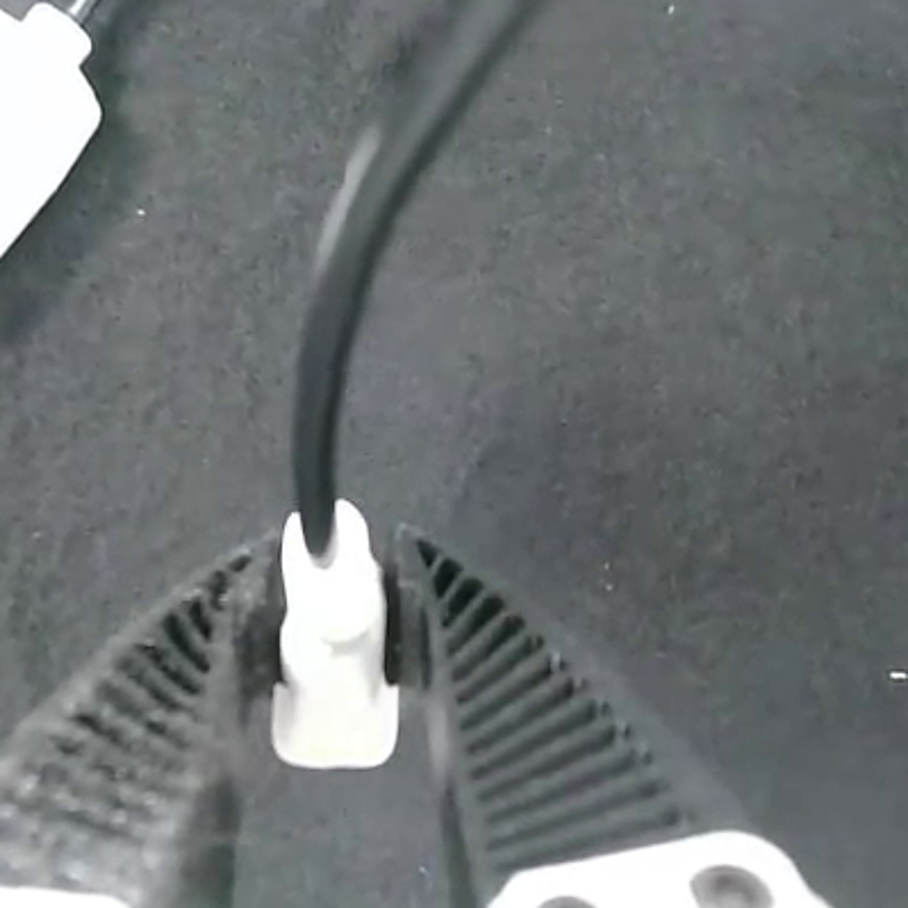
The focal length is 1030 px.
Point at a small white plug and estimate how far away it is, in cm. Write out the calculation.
Position in the image: (331, 663)
Edges: (281, 633), (383, 633)
Apparent size = 383 − 281 = 102 px
Physical size ≈ 1.2 cm
Distance from the camera = focal length × physical size / apparent size = 1030 × 1.2 / 102 = 12.1 cm
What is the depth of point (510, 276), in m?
0.187
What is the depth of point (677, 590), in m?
0.179
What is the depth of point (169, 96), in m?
0.193
